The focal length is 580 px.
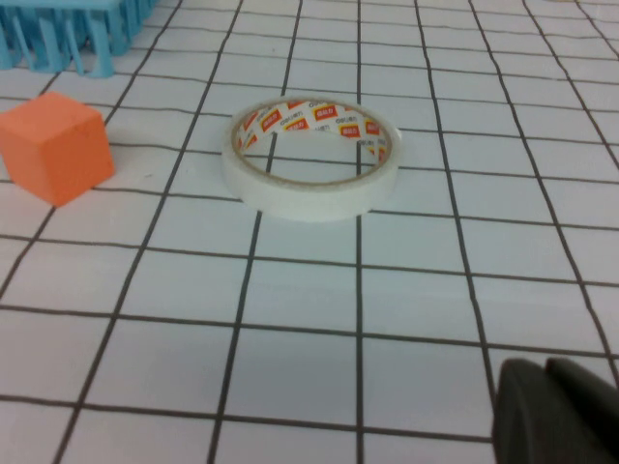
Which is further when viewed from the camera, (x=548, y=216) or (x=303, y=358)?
(x=548, y=216)

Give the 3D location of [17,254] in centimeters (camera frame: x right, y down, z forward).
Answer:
(-12.6, 0.7, 26.2)

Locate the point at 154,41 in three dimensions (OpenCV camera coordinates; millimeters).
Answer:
(-109, -146, 434)

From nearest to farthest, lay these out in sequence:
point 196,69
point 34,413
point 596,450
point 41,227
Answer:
point 596,450 → point 34,413 → point 41,227 → point 196,69

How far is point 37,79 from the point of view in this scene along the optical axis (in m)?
0.382

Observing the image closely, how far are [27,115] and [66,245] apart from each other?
66 mm

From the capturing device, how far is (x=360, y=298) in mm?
252

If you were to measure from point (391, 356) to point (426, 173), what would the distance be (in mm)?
130

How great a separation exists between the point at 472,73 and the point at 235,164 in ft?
0.706

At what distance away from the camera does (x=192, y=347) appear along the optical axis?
229 mm

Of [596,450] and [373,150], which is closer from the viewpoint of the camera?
[596,450]

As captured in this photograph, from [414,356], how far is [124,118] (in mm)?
226

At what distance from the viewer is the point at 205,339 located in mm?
232

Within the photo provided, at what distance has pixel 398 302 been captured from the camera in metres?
0.252

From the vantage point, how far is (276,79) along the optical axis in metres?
0.397

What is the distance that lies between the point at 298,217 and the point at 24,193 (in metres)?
0.137

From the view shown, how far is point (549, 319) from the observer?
0.819ft

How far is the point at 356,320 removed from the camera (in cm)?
24.3

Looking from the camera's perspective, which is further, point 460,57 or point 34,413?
point 460,57

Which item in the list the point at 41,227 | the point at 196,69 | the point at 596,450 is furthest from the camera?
the point at 196,69

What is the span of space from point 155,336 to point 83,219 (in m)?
0.083

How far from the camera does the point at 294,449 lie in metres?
0.200

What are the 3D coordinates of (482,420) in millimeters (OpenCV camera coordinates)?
(65, 66, 212)
